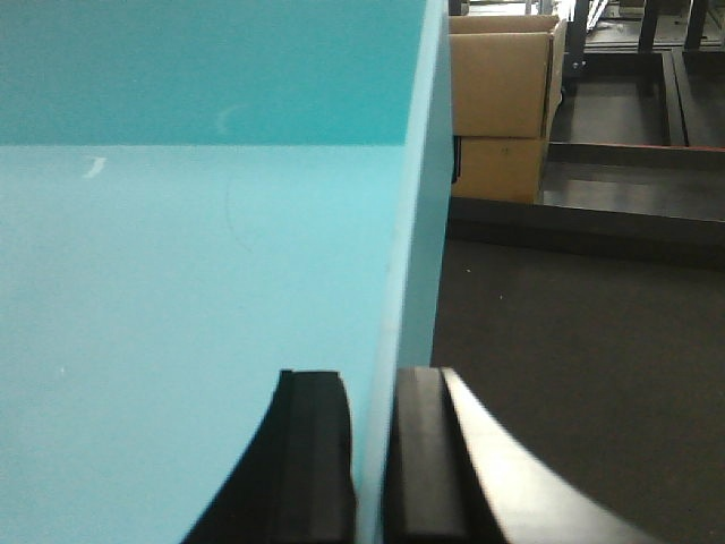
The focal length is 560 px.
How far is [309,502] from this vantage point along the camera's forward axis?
3.02 inches

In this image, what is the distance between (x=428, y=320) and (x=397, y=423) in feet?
0.337

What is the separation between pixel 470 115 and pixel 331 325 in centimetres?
77.3

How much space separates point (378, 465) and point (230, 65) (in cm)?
20.4

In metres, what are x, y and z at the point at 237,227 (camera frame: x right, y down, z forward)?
(-0.052, -0.011, 0.238)

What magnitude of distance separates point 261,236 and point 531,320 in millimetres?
619

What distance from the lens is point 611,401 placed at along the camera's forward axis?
0.649 meters

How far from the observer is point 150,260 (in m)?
0.236

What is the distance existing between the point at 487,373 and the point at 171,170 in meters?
0.556

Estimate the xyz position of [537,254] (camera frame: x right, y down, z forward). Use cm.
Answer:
(28.2, 0.1, 90.6)

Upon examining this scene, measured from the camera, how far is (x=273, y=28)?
9.71 inches

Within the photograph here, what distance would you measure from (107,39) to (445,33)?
144 mm

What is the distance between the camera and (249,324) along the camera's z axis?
22.7 cm

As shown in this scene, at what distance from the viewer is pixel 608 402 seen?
65.0 centimetres

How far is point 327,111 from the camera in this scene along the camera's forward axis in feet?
0.845

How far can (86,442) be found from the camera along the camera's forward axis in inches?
8.28

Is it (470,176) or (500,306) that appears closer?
(500,306)

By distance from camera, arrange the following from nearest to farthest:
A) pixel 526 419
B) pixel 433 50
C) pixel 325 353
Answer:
pixel 433 50 → pixel 325 353 → pixel 526 419

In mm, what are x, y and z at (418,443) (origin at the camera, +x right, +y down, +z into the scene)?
(9, 31, 92)

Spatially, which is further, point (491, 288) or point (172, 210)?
point (491, 288)

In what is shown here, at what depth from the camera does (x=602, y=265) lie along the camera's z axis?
0.864 meters

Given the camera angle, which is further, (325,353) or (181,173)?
(181,173)

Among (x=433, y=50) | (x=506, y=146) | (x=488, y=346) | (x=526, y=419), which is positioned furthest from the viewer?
(x=506, y=146)
